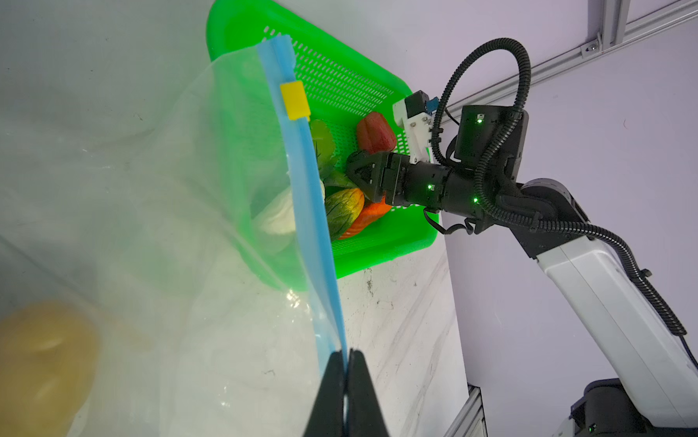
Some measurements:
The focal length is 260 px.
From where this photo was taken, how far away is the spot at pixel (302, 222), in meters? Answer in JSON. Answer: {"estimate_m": 0.096}
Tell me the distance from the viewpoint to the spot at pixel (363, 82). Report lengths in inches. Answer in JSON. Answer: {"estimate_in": 15.7}
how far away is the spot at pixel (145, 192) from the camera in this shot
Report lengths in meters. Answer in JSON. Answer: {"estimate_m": 0.242}
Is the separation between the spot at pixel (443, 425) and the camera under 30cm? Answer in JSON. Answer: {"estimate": false}
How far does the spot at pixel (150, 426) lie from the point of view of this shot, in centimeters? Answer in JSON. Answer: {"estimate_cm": 22.0}
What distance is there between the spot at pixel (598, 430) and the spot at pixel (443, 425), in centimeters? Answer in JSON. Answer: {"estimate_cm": 36.0}
